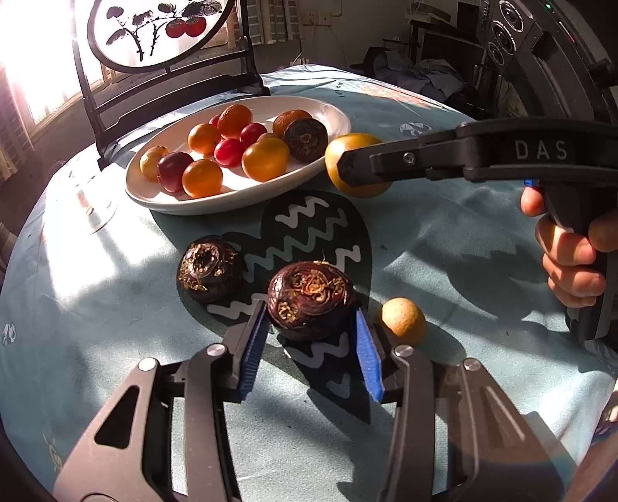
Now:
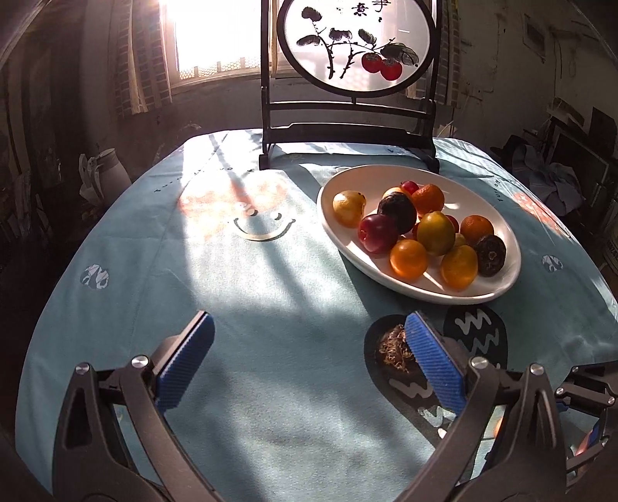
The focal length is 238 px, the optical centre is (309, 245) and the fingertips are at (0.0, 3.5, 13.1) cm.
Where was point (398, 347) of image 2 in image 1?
[190, 267]
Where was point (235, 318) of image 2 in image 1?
[81, 304]
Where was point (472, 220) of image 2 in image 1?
[282, 117]
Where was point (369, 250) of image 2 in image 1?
[171, 191]
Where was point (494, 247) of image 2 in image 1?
[306, 129]
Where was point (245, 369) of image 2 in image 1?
[91, 343]
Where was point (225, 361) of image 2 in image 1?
[79, 344]
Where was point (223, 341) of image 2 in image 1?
[76, 328]
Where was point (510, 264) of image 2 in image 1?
[334, 137]
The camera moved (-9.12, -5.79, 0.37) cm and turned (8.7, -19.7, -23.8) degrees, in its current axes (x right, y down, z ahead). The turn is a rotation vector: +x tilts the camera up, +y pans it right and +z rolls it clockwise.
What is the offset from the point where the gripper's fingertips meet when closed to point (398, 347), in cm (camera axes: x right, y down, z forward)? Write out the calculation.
In image 1: (190, 267)
Lens distortion: too large to triangulate
Depth by eye ~ 14.7 cm
Right of the camera ~ 6.3 cm
Down from the camera ~ 7.2 cm
From the fingertips = (right, down, depth) - fingertips = (6.3, 7.2, 14.7) - (0.0, 3.5, 13.1) = (6.3, 3.7, 1.6) cm
Between the fingers? no
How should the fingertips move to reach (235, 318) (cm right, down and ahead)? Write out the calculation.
In image 1: (81, 304)
Lens distortion: too large to triangulate
Depth by eye ~ 18.1 cm
Right of the camera ~ -6.0 cm
Down from the camera ~ 6.0 cm
From the fingertips = (right, down, depth) - fingertips = (-6.0, 6.0, 18.1) - (0.0, 3.5, 13.1) = (-6.0, 2.5, 5.0) cm
Between the fingers? no
